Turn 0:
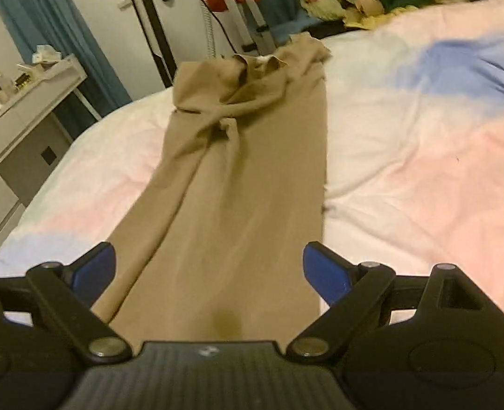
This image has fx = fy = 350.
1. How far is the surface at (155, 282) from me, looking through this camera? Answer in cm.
29.0 centimeters from the camera.
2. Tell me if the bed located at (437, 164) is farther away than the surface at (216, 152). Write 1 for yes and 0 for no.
0
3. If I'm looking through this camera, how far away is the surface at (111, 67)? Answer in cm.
The depth is 173.4 centimeters.
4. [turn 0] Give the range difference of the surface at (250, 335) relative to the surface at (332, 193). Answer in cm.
Looks like -7.8 centimeters.
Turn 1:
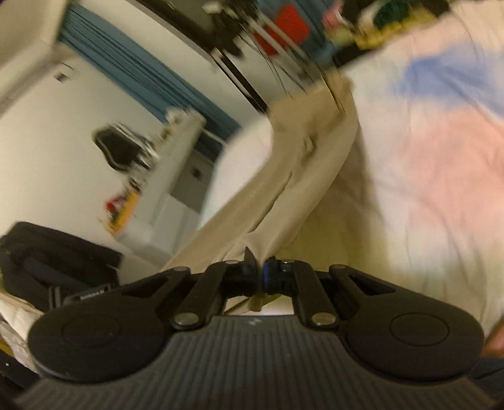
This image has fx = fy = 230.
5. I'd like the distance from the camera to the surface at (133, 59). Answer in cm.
The camera is 150.8 centimeters from the surface at (133, 59).
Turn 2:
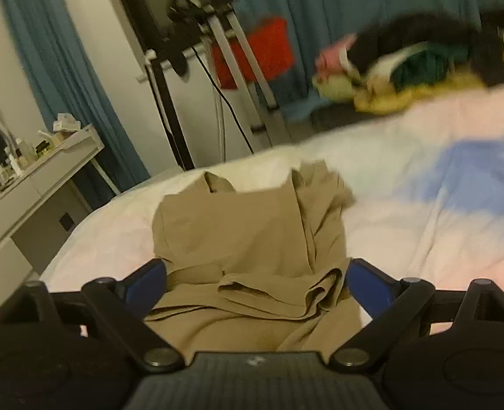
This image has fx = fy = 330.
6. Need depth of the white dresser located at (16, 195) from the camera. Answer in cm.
It's about 109.4 centimeters away.
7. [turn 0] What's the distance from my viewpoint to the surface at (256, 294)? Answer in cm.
Close to 25.1 centimeters.
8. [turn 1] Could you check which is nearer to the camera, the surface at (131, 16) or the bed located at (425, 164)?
That would be the bed located at (425, 164).
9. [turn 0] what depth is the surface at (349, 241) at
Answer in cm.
27.0 centimeters, roughly.
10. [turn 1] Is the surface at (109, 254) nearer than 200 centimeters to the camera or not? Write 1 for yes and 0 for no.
1
